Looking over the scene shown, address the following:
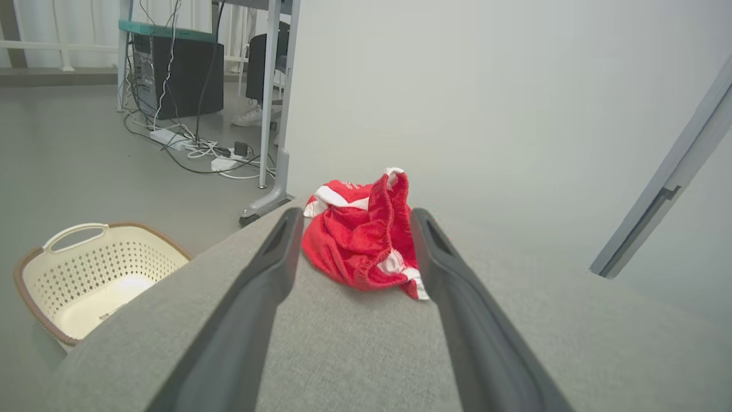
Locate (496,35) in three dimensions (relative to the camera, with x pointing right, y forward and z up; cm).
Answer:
(30.2, 62.7, 37.5)

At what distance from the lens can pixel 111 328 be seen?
243mm

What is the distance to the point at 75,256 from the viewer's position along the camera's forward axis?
58.4 centimetres

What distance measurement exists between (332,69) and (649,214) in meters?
0.884

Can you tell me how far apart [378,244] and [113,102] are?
2460 mm

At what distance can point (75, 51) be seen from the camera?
1963 mm

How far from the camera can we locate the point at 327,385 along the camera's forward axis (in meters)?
0.219

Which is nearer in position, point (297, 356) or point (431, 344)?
point (297, 356)

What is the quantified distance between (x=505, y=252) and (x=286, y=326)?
0.350 metres

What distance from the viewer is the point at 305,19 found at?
806mm

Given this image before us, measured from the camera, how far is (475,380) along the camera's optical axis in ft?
0.183

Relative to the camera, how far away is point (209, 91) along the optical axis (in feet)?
6.169

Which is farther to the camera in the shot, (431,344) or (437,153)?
(437,153)

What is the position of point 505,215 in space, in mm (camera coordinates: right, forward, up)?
(380, 748, -45)

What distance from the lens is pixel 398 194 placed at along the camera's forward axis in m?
0.322

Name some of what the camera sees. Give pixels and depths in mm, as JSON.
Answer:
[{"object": "garment", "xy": [354, 246], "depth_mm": 306}]

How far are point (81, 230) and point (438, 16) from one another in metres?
0.961

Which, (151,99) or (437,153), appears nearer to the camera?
(437,153)
